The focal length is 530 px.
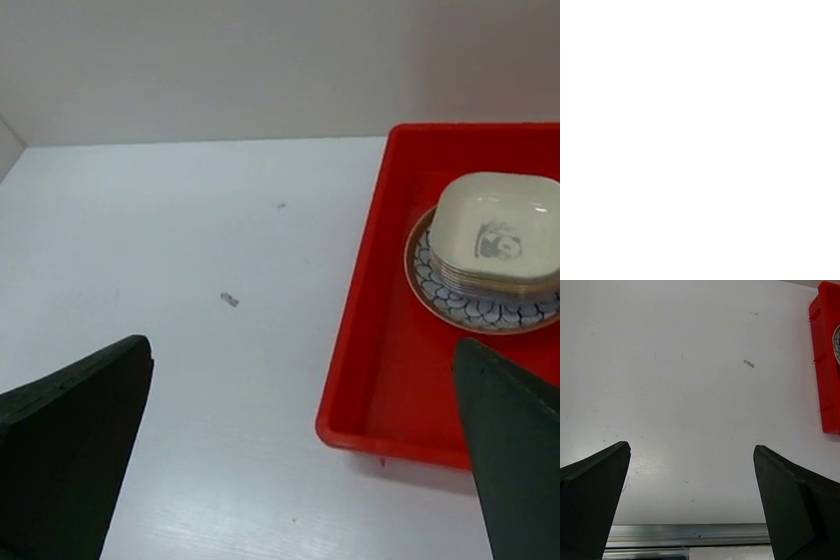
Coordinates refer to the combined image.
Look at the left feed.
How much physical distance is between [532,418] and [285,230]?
0.66 metres

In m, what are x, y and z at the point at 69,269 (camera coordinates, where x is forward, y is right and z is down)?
(0.817, -0.317, -0.017)

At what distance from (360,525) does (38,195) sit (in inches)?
30.44

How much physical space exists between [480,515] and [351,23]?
58.3 cm

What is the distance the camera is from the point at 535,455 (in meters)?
0.09

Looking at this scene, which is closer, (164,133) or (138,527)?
(138,527)

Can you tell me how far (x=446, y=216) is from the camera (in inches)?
23.12

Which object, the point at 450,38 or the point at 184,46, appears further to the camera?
the point at 184,46

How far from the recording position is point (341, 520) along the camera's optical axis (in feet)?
1.65

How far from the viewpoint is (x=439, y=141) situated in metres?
0.68

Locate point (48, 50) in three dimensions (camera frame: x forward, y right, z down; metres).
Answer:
(0.831, -0.354, -0.353)

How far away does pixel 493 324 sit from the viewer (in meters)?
0.54

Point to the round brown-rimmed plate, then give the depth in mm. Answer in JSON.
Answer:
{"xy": [496, 316], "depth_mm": 538}

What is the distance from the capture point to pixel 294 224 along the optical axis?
74.0cm

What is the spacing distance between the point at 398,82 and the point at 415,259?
26.6 centimetres

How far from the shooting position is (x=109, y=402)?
123 millimetres

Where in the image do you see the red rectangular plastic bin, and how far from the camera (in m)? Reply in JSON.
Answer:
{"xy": [375, 366], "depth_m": 0.576}

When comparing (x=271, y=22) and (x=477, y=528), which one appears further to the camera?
(x=271, y=22)

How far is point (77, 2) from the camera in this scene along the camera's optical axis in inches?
29.34
